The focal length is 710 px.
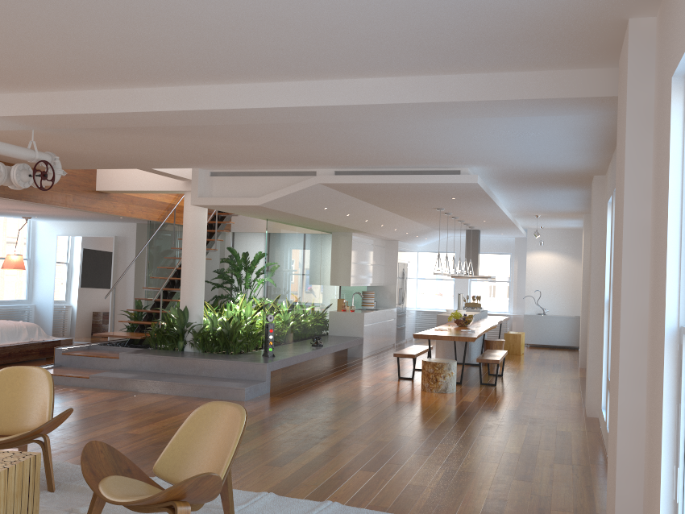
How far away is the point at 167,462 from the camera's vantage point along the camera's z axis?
13.3ft

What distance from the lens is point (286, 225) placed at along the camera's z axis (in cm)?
1110

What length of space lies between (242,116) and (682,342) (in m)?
3.51

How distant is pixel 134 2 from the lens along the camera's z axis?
140 inches

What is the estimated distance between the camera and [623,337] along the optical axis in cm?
341

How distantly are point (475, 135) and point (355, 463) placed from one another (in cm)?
287

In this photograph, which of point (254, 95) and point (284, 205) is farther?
point (284, 205)

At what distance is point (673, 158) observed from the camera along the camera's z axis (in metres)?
2.81

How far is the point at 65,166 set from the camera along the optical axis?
29.2ft

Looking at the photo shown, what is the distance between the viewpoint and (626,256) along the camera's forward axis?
11.2 feet

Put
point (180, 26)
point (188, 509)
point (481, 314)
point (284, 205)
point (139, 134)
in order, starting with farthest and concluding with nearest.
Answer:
point (481, 314)
point (284, 205)
point (139, 134)
point (180, 26)
point (188, 509)

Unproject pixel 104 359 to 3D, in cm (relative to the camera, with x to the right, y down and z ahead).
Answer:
(-313, 135, 951)

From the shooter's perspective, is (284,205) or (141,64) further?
(284,205)

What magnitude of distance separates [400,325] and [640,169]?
12.4 metres

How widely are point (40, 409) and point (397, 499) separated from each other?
262 centimetres

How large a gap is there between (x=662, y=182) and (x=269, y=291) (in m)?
7.95

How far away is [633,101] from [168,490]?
2897mm

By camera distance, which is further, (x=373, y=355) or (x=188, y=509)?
(x=373, y=355)

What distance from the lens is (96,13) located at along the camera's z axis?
3.73m

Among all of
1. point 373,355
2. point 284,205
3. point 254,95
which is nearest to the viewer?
point 254,95

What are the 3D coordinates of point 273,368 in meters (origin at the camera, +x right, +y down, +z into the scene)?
(-0.86, 1.40, 9.01)

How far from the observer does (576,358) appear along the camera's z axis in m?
14.0

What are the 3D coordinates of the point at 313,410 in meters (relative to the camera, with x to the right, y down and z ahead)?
(-0.32, 1.68, 7.81)
